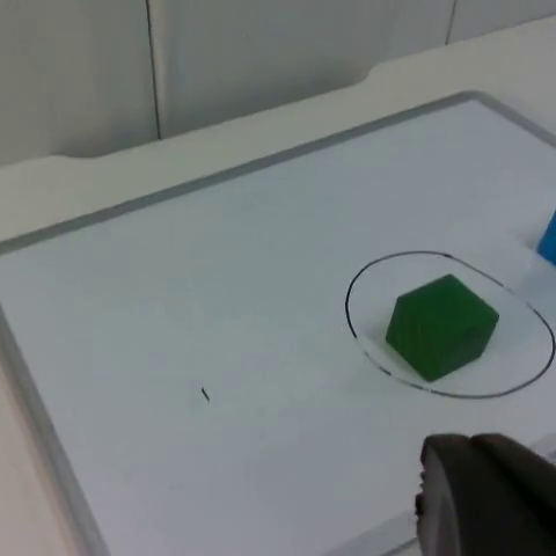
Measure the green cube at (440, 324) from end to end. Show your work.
Real size ~ 6.6 cm
Endpoints: (406, 360), (472, 292)
Size in the image = sqrt((472 - 406)**2 + (360 - 292)**2) = 95 px
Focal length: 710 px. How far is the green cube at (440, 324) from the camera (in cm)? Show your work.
Distance = focal length * real size / size in the image = 710 * 6.6 / 95 = 49.3 cm
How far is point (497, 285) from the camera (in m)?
0.579
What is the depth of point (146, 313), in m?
0.566
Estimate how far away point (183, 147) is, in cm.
74.5
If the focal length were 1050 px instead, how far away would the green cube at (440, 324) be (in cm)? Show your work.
Distance = focal length * real size / size in the image = 1050 * 6.6 / 95 = 72.9 cm
